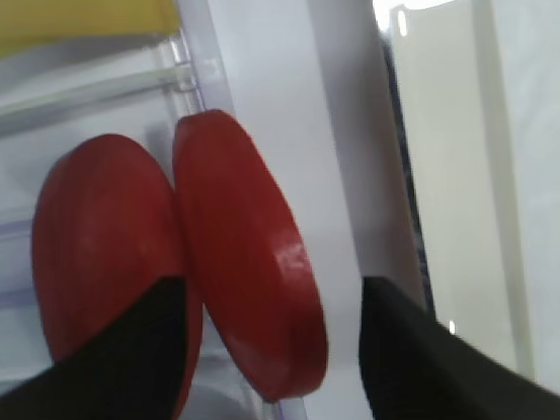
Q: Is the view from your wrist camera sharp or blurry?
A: Somewhat blurry
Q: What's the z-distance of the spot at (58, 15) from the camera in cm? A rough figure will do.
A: around 12 centimeters
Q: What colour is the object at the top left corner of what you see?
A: Yellow
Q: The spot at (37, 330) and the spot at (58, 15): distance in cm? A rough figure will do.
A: around 14 centimeters
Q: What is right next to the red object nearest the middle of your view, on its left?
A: Another rounded red object is right next to it on the left.
